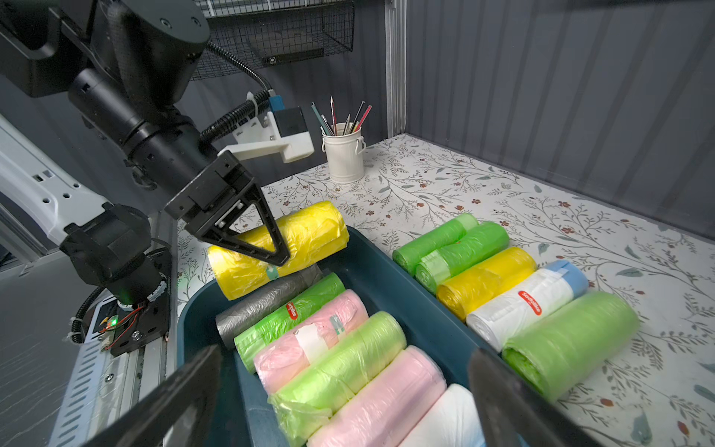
- Looking from the bottom of the picture upward, is the bright green roll at <289, 315> seen earlier than the yellow roll at <314, 230>?
- yes
- With y measured upward from the image's bottom edge, is the y of the yellow roll at <314, 230> greater than the y of the bright green roll at <289, 315>?
- yes
